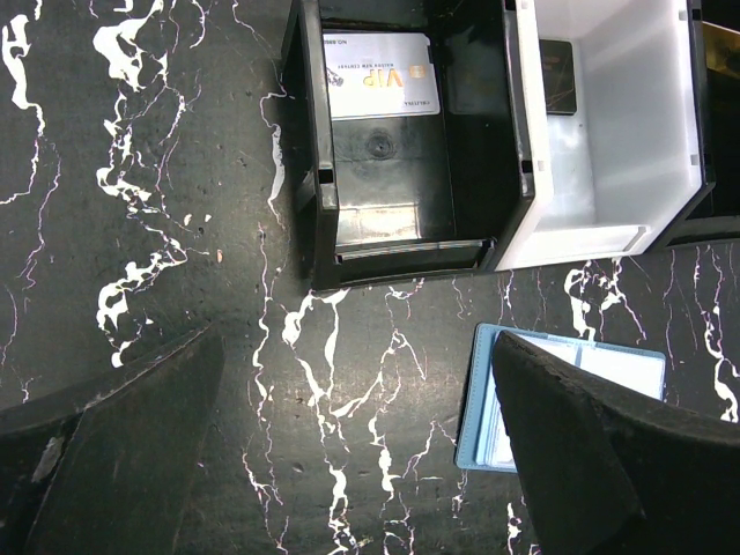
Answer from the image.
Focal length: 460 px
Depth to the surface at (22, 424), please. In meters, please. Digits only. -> 0.070
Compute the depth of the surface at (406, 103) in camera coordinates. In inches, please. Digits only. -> 12.0
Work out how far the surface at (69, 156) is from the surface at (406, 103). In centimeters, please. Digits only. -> 20.9
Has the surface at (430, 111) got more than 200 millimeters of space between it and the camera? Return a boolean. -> true
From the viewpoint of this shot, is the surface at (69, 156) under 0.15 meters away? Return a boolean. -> false
